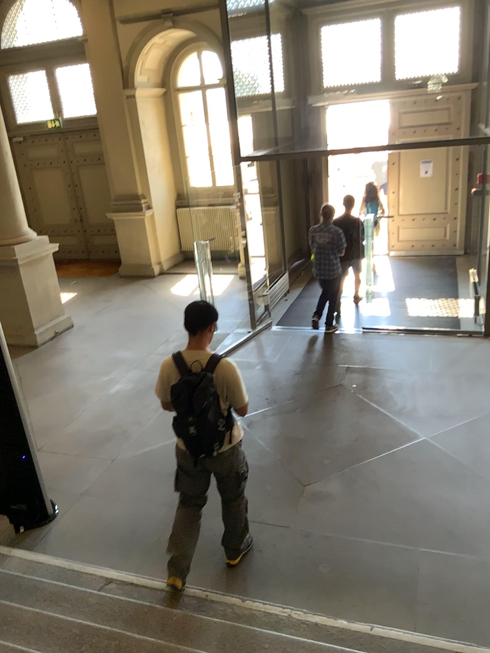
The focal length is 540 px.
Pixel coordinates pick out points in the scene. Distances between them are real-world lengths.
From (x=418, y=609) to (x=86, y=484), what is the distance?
2.74m

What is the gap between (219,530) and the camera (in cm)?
395

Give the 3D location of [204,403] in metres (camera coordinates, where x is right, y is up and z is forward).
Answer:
(-0.22, -0.46, 2.97)

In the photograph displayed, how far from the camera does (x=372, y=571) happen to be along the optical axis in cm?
346

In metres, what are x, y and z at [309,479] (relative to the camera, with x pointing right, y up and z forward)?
(0.52, -1.29, 4.38)

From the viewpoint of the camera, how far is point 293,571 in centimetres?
351

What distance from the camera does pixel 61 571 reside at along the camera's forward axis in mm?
3410

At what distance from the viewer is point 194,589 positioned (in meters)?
3.28

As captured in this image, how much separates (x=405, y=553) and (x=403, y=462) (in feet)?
3.27

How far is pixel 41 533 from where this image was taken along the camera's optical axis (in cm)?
400

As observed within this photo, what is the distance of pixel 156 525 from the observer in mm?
4098

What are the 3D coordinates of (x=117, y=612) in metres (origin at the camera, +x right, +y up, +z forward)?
(-0.69, -1.60, 2.95)

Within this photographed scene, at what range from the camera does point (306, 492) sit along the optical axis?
13.9 feet

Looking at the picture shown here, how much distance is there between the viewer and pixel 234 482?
11.4 feet
